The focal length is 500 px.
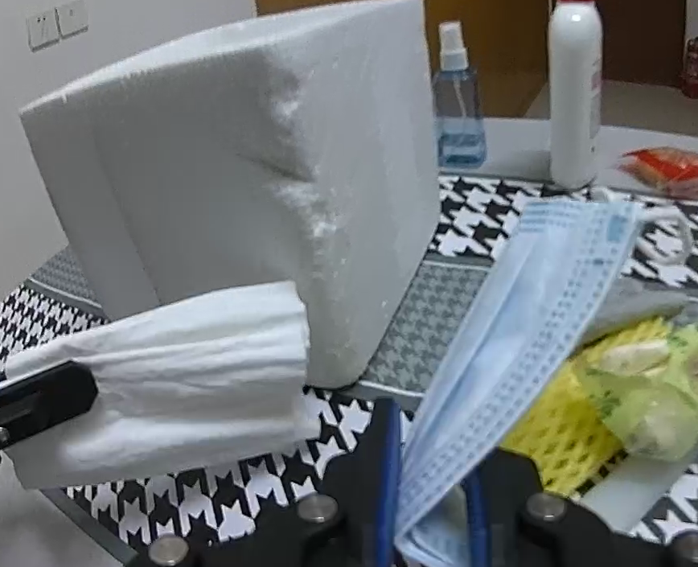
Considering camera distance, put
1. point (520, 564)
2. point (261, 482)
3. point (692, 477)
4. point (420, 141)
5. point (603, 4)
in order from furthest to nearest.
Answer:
point (603, 4) > point (420, 141) > point (261, 482) > point (692, 477) > point (520, 564)

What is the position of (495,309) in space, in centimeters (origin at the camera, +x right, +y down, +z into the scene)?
(3.5, 0.6, 11.6)

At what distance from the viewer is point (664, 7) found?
261.1cm

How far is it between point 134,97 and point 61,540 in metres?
0.205

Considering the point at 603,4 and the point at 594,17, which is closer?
the point at 594,17

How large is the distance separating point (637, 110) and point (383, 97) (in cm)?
310.6

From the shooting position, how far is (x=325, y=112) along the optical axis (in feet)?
0.582

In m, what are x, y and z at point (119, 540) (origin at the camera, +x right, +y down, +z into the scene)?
(-0.111, 0.115, 0.187)

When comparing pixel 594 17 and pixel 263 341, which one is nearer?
pixel 263 341

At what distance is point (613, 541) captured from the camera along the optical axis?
0.063m

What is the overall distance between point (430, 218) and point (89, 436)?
9.56 inches

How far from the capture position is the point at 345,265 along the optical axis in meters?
0.208

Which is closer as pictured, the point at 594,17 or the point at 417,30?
the point at 417,30

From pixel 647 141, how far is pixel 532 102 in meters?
2.784

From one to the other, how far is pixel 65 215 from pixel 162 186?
9.3 cm

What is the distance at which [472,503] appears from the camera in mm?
82

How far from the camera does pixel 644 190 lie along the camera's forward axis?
1.105 feet

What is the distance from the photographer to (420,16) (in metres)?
0.259

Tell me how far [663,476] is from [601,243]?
114 mm

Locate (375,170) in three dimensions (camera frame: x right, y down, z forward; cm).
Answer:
(1.1, -5.3, 22.5)

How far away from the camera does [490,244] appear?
1.034 feet

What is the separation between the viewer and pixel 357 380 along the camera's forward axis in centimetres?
24.2

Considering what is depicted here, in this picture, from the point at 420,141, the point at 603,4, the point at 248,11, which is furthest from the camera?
the point at 603,4
